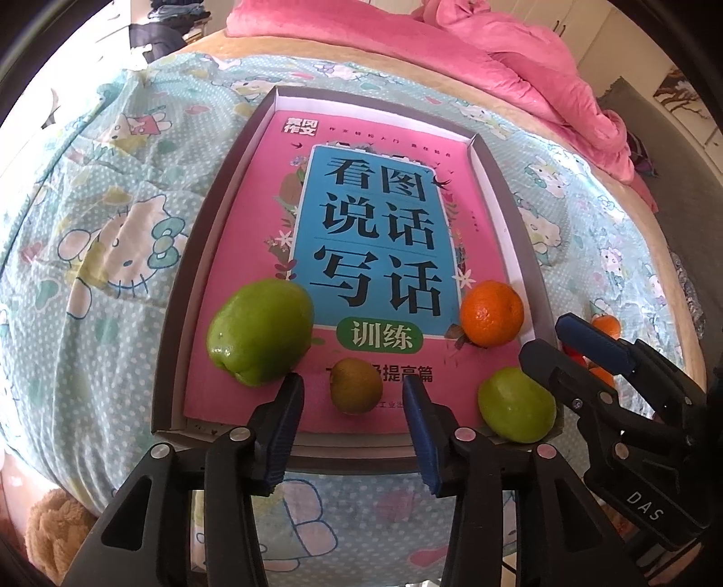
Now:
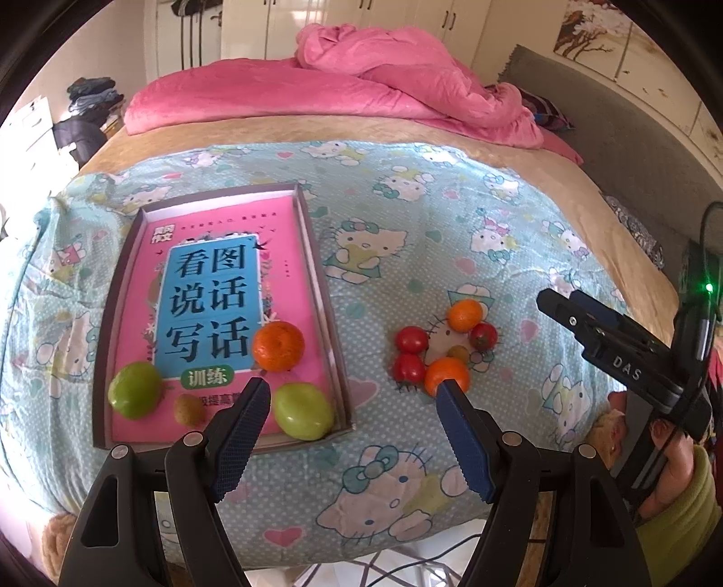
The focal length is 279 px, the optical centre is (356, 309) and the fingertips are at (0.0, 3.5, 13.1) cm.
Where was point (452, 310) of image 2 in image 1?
[599, 321]
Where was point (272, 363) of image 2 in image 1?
[500, 335]
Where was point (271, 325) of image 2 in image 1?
[499, 285]
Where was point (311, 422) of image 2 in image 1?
[543, 421]
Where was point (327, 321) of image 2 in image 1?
[532, 297]
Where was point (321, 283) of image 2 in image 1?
[523, 251]
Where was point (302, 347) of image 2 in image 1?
[521, 323]
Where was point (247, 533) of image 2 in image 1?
[390, 556]
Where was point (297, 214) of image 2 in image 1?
[473, 165]
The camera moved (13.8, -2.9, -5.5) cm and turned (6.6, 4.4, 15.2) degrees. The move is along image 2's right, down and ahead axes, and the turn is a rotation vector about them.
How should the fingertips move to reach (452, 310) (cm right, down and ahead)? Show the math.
Same point in image 1: (599, 321)
Lens distortion: too large to triangulate
Depth ≈ 28.8 cm
Right of the camera ≈ 10.3 cm
Down from the camera ≈ 0.1 cm
From the fingertips = (right, down, depth) − fingertips = (10.3, 0.1, 28.8) − (0.0, 3.5, 13.1) = (10.3, -3.4, 15.7) cm
Between the fingers? no
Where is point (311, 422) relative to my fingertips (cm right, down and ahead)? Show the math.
Same point in image 1: (543, 421)
Lens distortion: too large to triangulate
Depth ≈ 17.4 cm
Right of the camera ≈ -3.0 cm
Down from the camera ≈ 7.6 cm
From the fingertips = (right, down, depth) − fingertips = (-3.0, 7.6, 17.4) − (0.0, 3.5, 13.1) = (-3.0, 4.1, 4.3) cm
Between the fingers? no
